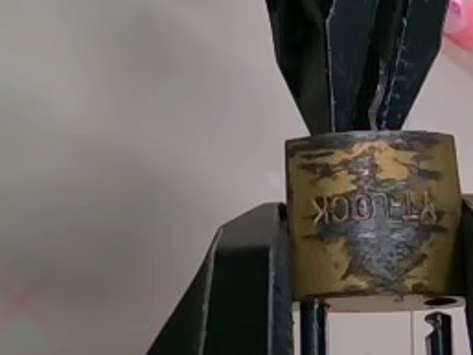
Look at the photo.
Teleop here, how wide is the brass padlock so I can set the jaws, in cm? Roughly is fine. Roughly 2cm
Camera-to-brass padlock range, in cm? Roughly is fine. Roughly 9cm
